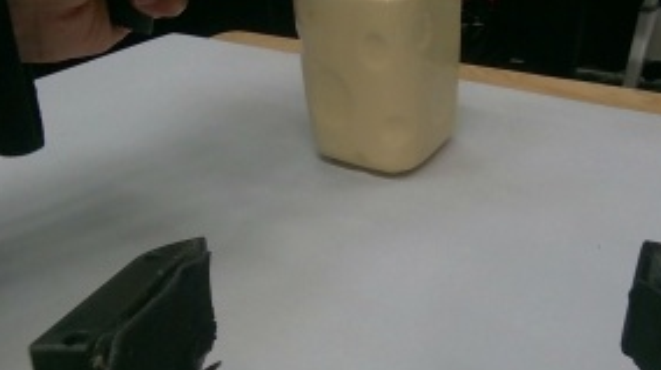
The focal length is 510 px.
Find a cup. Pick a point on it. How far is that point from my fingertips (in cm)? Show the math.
Where the fingertips would meet: pixel (407, 268), depth: about 11.2 cm
Cup: pixel (380, 38), depth: about 27.3 cm
Forward = object depth - fingertip depth = 27.3 - 11.2 = 16.1 cm
Right of the fingertips: about -0.2 cm
Down from the fingertips: about -11.5 cm
Straight-line distance = sqrt(forward^2 + right^2 + down^2) = sqrt(16.1^2 + (-0.2)^2 + (-11.5)^2) = 19.8 cm
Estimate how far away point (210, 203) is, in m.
0.320
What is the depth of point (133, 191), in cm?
33.9
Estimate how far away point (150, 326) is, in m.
0.072
